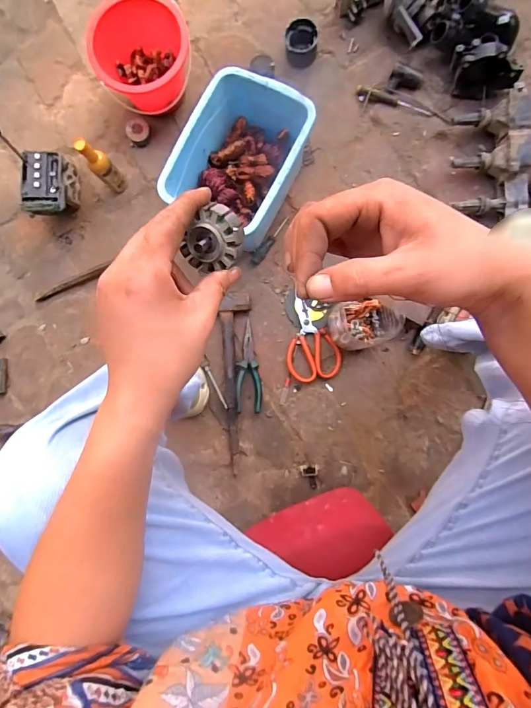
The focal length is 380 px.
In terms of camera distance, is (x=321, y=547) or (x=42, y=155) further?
(x=42, y=155)

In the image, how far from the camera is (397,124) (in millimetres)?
770

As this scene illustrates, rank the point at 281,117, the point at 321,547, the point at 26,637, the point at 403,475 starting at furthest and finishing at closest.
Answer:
the point at 403,475 → the point at 281,117 → the point at 321,547 → the point at 26,637

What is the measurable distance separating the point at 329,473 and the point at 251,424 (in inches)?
7.25

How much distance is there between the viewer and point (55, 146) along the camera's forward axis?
0.81 meters

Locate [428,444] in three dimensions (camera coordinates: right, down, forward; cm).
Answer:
(32.3, 18.0, 76.3)

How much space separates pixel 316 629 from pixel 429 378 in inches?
21.76

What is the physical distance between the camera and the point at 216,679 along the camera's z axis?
11.13 inches

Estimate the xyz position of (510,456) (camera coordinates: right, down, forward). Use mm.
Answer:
(221, 92, 347)

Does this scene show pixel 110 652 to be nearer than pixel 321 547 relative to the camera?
Yes

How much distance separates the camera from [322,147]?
775mm

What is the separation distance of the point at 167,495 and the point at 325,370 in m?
0.47

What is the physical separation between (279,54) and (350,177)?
0.29 meters

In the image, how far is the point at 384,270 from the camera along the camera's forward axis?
0.660 ft

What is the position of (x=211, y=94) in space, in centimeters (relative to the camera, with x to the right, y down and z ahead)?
(-9.2, -44.5, 66.0)

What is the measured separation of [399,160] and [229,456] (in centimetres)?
68.6

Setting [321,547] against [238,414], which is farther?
[238,414]

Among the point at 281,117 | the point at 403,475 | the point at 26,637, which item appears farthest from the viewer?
the point at 403,475

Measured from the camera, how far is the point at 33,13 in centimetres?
82.4

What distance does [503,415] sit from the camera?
0.36 meters

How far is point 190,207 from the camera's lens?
0.25 m

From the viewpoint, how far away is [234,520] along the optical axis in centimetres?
77.9

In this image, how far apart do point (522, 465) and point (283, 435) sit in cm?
48.9
